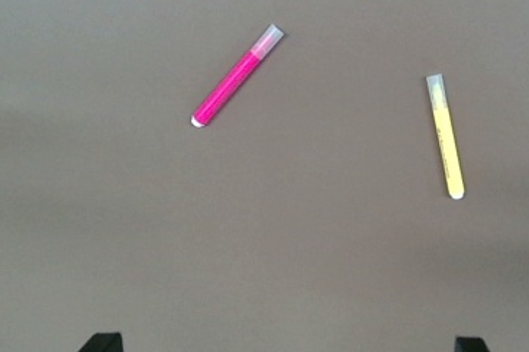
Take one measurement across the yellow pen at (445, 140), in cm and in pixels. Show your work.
Physical span: about 13.5 cm
Edges: (433, 74), (457, 199)
Span in pixels = sqrt((457 - 433)^2 + (199 - 74)^2) = 127 px
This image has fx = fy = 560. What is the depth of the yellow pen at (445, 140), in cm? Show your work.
Distance = focal length * physical span / span in pixels = 560 * 13.5 / 127 = 59.5 cm
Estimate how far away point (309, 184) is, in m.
0.604
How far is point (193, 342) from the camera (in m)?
0.651
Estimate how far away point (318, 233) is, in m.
0.615
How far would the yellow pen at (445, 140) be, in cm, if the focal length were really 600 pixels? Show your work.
Distance = focal length * physical span / span in pixels = 600 * 13.5 / 127 = 63.8 cm
